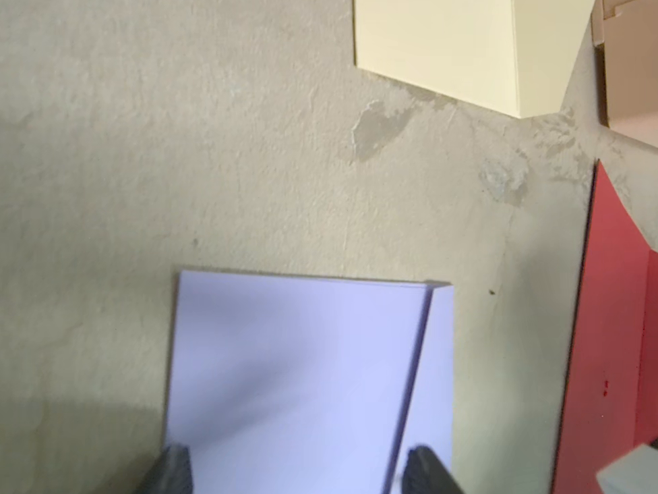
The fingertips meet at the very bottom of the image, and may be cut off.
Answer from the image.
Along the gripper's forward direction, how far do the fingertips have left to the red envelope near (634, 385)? About 13.1cm
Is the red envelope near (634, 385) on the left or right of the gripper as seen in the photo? Right
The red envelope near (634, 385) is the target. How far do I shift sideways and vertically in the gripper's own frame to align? Right by 19.6cm, down by 11.6cm
